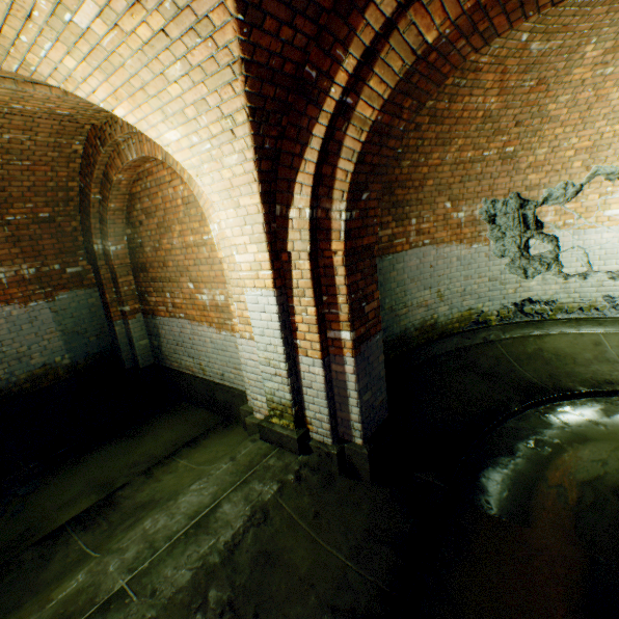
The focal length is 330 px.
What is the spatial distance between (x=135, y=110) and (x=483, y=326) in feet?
20.3

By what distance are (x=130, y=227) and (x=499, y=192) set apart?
6476mm

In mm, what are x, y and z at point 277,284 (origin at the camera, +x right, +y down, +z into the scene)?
(-329, -266, 3397)

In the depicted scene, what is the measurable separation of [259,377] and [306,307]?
51.7 inches

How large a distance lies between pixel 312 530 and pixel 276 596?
585 mm

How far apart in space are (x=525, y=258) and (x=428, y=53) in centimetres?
478

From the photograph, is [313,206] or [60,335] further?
[60,335]

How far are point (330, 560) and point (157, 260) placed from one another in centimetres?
501

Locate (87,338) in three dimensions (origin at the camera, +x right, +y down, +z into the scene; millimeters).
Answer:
(-4376, 554, 6475)

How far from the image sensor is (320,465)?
3657mm

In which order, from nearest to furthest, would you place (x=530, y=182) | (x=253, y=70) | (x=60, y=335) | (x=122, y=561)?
(x=253, y=70)
(x=122, y=561)
(x=530, y=182)
(x=60, y=335)

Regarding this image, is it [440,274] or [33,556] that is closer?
[33,556]

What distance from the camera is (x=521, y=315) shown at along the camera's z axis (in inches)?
245

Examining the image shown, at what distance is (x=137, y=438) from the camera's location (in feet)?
17.4

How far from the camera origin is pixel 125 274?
630cm

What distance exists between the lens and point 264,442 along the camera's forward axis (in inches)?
159

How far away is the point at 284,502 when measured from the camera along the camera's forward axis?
10.6ft

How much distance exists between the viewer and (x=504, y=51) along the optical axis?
3.85 metres

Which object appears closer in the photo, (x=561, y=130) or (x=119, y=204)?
(x=561, y=130)

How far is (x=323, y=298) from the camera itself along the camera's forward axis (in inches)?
134

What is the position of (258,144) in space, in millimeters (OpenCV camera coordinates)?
(-433, -1379, 2738)

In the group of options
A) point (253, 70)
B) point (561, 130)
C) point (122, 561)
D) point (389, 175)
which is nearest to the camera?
point (253, 70)

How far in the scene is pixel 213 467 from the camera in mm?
3748
